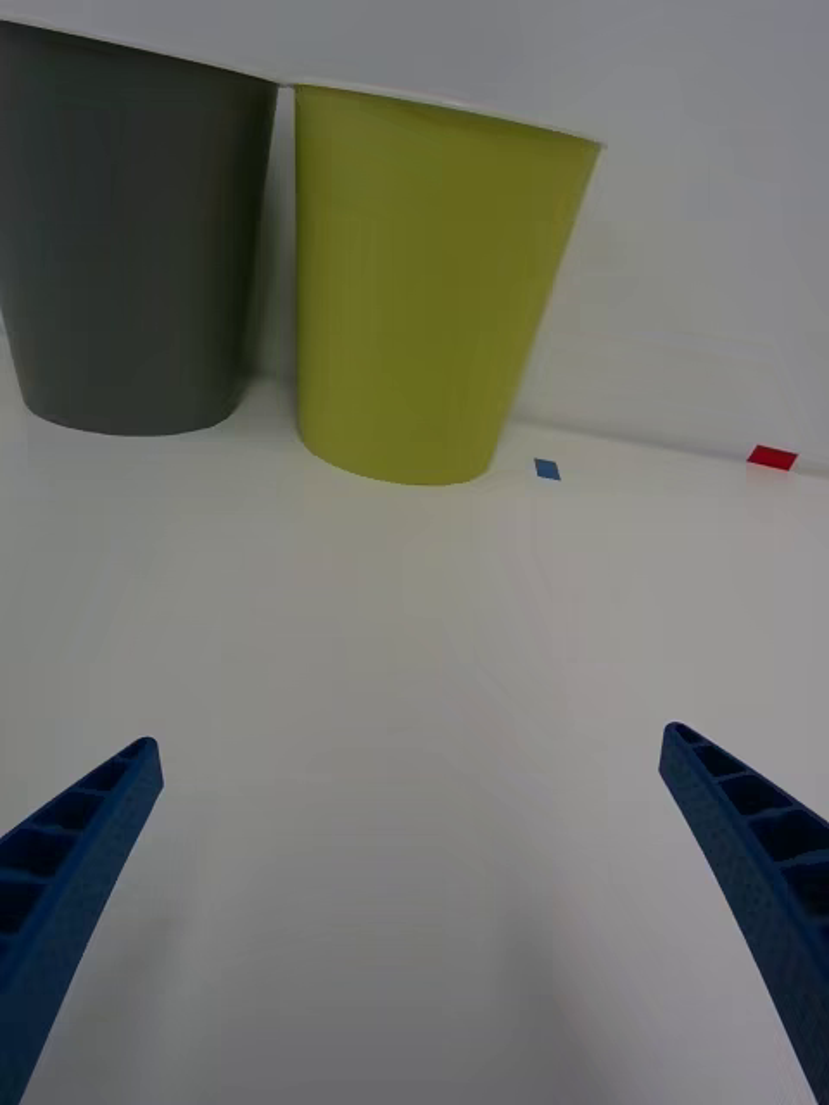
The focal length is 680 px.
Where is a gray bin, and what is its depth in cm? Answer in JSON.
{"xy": [130, 242], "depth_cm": 40.4}
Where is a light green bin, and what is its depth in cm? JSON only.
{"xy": [434, 285], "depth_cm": 41.0}
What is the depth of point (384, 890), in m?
0.224
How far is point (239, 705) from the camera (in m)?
0.283
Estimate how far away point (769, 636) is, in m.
0.401
